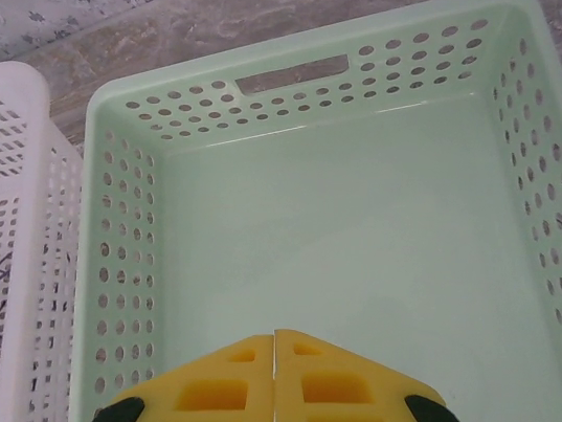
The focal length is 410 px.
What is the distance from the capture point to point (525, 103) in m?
0.22

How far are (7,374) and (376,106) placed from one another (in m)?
0.26

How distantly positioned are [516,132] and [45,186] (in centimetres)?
26.5

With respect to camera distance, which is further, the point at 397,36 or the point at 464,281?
the point at 464,281

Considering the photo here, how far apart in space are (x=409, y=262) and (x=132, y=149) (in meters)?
0.20

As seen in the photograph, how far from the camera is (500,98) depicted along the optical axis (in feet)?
0.80

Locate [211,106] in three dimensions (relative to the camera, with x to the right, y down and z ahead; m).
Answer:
(-0.045, -0.069, 0.265)

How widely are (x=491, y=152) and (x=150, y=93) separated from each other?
0.22m

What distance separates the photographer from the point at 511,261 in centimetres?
24.3

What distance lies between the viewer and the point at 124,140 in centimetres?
26.8

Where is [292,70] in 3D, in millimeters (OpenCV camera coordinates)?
(7, -87, 251)

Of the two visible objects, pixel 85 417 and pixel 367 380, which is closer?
pixel 367 380

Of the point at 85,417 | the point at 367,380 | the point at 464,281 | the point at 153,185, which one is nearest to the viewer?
the point at 367,380

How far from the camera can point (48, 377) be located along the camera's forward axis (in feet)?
0.75

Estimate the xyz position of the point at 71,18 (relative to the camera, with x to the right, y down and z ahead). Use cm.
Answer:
(-20.8, -19.1, 39.0)

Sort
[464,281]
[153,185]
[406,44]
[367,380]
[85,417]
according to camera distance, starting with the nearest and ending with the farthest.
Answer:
[367,380], [85,417], [406,44], [464,281], [153,185]

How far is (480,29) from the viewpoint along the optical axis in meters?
0.22

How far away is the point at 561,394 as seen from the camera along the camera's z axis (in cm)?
22.2

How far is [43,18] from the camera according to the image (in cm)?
38.2

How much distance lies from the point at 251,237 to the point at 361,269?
0.253 ft

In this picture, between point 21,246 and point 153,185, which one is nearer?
point 21,246

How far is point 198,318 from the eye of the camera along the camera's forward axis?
279 millimetres

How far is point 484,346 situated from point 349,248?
9.4 cm
